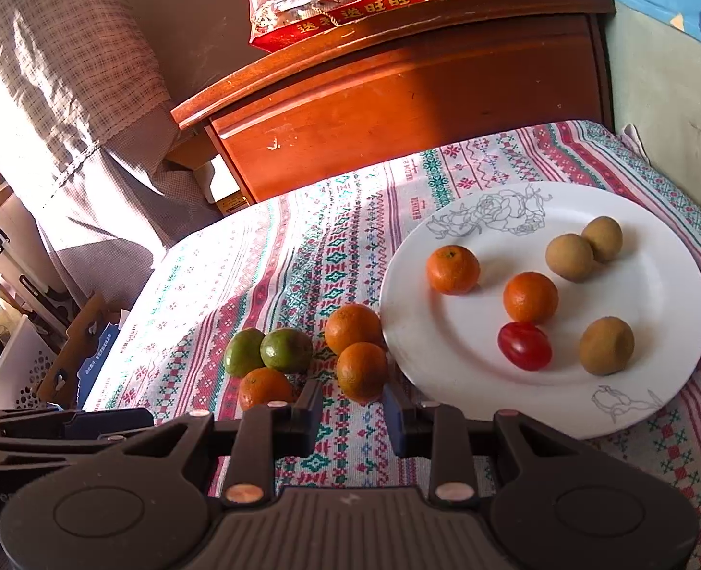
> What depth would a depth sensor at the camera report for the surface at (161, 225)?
21.7 in
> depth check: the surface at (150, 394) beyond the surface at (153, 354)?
no
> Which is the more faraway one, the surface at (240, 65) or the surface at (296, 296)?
the surface at (240, 65)
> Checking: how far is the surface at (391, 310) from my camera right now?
8.2 in
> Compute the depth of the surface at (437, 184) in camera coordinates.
12.6 in
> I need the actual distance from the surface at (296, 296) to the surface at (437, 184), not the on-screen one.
6.6 in
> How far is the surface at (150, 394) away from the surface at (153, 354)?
2.2 in
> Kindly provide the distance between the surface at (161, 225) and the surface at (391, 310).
19.9 in
